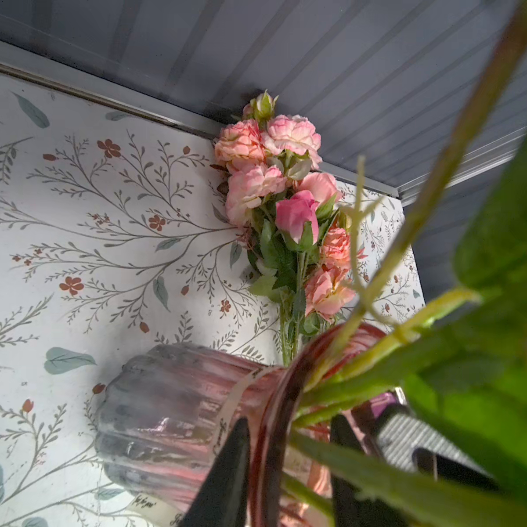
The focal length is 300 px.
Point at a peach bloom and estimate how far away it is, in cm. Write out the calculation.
Location: (329, 293)
Edges: (324, 317), (334, 268)
Apparent size = √((334 − 324)² + (317 − 268)²) = 50 px
Actual size ≈ 5.6 cm
Depth = focal length × actual size ÷ apparent size = 300 × 5.6 ÷ 50 = 33.6 cm
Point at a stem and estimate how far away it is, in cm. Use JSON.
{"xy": [493, 81], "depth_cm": 5.3}
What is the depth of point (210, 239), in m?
0.33
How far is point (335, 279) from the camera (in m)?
0.34
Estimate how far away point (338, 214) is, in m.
0.39
